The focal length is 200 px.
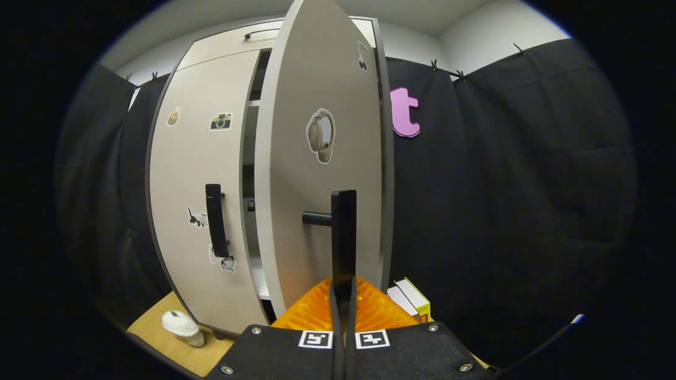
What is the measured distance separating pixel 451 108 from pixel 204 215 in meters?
0.54

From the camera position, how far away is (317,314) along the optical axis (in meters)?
0.08

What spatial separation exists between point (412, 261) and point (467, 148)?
0.34m

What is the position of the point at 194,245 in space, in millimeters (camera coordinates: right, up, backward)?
(-141, -62, -148)

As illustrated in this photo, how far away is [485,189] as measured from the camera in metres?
0.36

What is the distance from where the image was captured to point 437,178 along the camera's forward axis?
400mm

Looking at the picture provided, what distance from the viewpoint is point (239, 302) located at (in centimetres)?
15.5

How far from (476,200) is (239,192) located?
1.561ft

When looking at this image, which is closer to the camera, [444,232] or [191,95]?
[191,95]

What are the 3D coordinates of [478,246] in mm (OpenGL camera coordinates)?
(337, -155, -368)

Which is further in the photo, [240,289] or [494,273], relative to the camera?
[494,273]

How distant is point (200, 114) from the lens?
5.61 inches

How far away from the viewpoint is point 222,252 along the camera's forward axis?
0.14 meters

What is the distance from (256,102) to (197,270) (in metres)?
0.20

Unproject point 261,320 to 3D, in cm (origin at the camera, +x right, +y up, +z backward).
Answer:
(-8.5, -16.2, -15.8)

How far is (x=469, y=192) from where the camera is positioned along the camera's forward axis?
40.5 centimetres

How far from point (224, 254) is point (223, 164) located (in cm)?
8.5

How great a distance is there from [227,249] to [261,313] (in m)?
0.10

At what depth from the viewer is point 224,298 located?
0.504 feet

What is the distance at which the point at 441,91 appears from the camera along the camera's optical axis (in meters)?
0.39

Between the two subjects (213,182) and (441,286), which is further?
(441,286)
